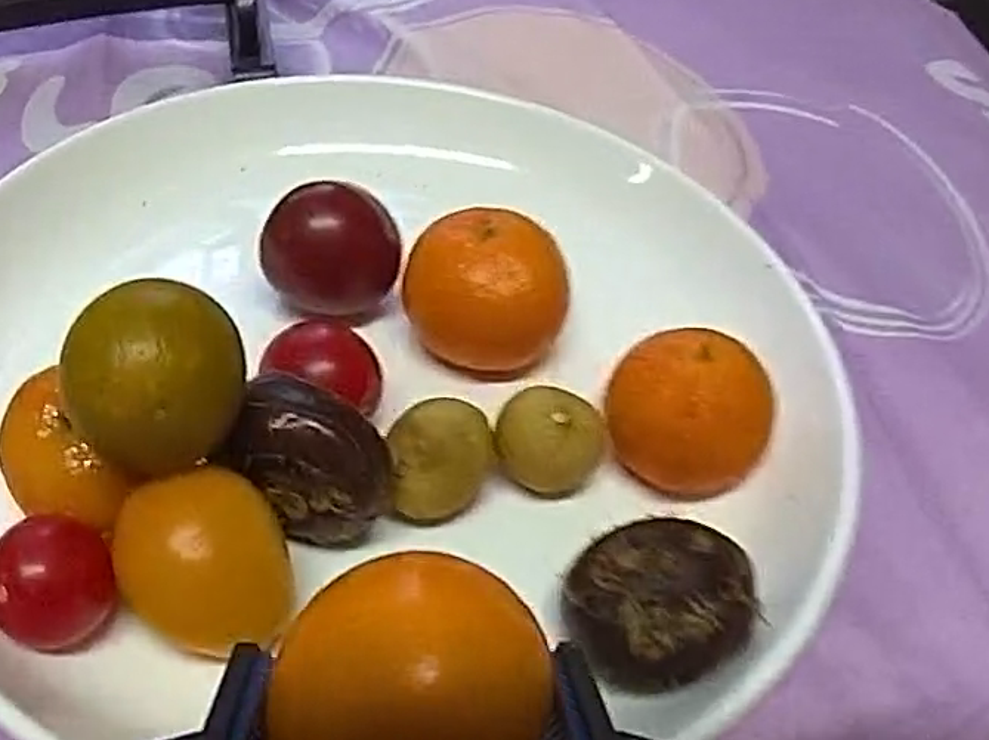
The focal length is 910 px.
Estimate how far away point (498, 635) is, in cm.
10.3
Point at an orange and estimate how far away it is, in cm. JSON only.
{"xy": [413, 672], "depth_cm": 9.8}
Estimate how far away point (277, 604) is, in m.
0.18
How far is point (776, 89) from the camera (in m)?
0.36
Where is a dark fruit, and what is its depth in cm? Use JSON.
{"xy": [658, 598], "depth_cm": 17.7}
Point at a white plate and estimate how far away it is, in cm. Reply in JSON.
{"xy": [175, 185], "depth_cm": 27.9}
